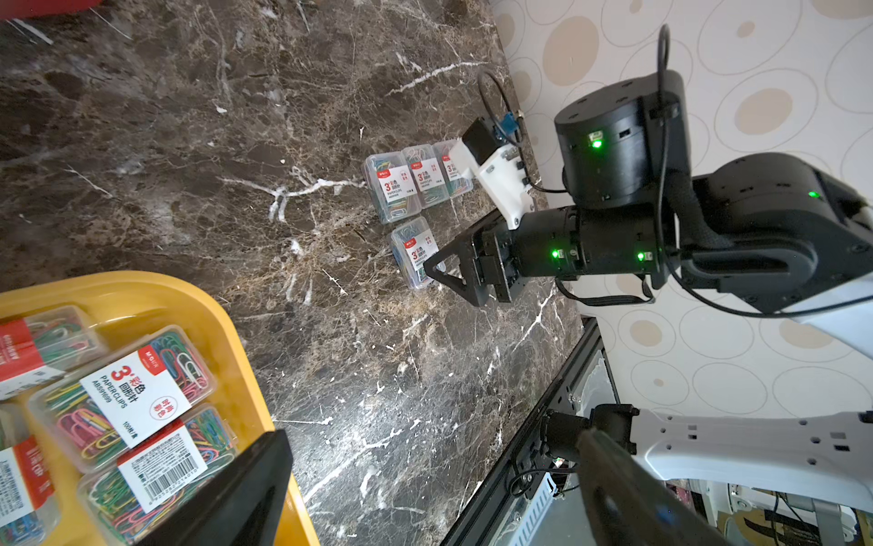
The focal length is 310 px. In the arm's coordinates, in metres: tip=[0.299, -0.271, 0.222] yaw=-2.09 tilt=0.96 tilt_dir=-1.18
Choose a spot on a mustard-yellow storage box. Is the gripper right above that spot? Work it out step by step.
Mustard-yellow storage box: pixel (189, 295)
Spot straight below the gripper: (261, 388)
Offset right in the image ~ -0.060 m
Offset up in the image ~ 0.057 m
Image right, in the arm's axes = (cos(yaw), sin(yaw)) = (cos(-2.09), sin(-2.09)) = (-0.496, -0.868)
Image up, in the arm's axes = (-sin(yaw), cos(yaw)) = (0.868, -0.496)
Move = offset right * image right + offset up * image up = -0.060 * (-0.496, -0.868) + 0.057 * (0.868, -0.496) = (0.079, 0.024) m
Target = tip + move = (0.299, -0.271) + (0.079, 0.024) = (0.378, -0.247) m
Distance to move = sqrt(0.079**2 + 0.024**2) = 0.083 m
Lined up (within 0.02 m)? 0.083 >= 0.02, so no
